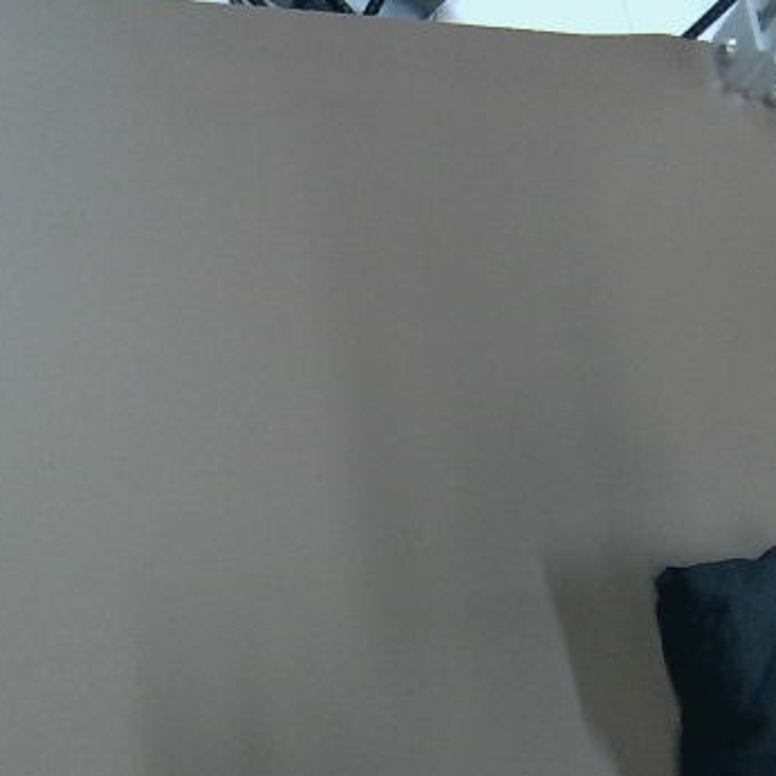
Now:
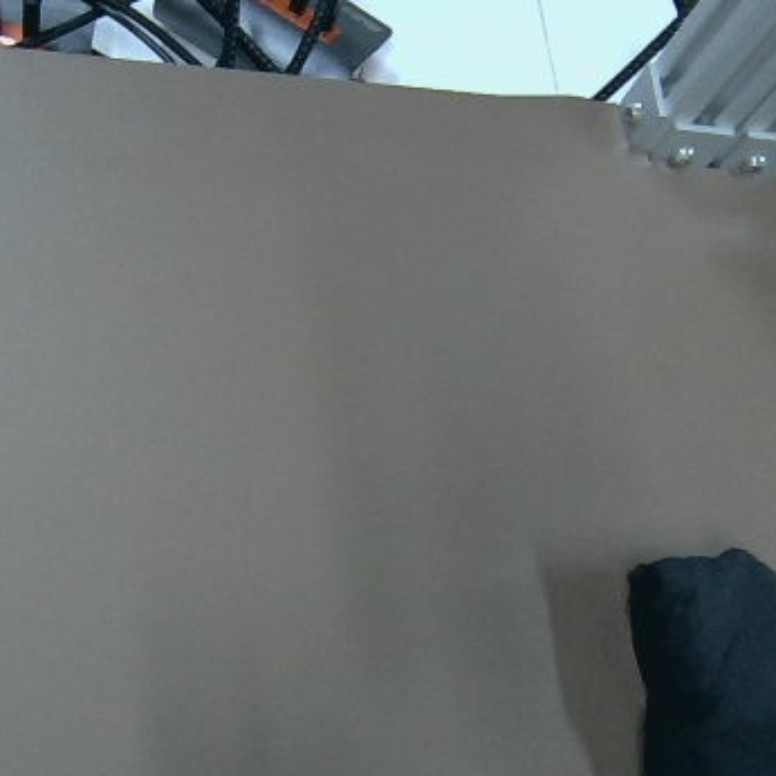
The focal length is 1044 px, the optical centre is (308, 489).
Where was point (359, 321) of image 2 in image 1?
[445, 269]
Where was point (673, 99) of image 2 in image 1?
[772, 33]
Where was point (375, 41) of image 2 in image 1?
out of view
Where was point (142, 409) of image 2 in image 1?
[224, 360]
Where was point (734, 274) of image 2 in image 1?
out of view
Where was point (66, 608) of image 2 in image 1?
[152, 563]
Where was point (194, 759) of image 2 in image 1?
[286, 717]
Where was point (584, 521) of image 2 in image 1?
[682, 475]
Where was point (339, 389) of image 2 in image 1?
[426, 338]
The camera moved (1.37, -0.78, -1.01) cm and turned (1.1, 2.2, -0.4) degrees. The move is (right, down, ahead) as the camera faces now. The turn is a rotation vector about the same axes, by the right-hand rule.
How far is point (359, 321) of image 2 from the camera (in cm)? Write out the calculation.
Match in image 1: (445, 269)
Lens distortion: small
With the camera's turn undone = (445, 269) rotated by (-1.1, -2.2, 0.4) degrees = (405, 292)
Disparity in x = 405 - 359 = 46 px
Pixels from centre = 405 - 308 = 97 px
Depth = (focal length * move right - pixels from centre * move ahead) / disparity = (1044 * 1.37 - 97 * (-1.01)) / 46 = (1430.28 - (-97.97)) / 46 = 1528.25 / 46 = 33.2 cm
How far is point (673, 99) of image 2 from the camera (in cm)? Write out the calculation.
Match in image 1: (772, 33)
Lens distortion: small
With the camera's turn undone = (772, 33) rotated by (-1.1, -2.2, 0.4) degrees = (724, 67)
Disparity in x = 724 - 673 = 51 px
Pixels from centre = 724 - 308 = 416 px
Depth = (focal length * move right - pixels from centre * move ahead) / disparity = (1044 * 1.37 - 416 * (-1.01)) / 51 = (1430.28 - (-420.16)) / 51 = 1850.44 / 51 = 36.3 cm
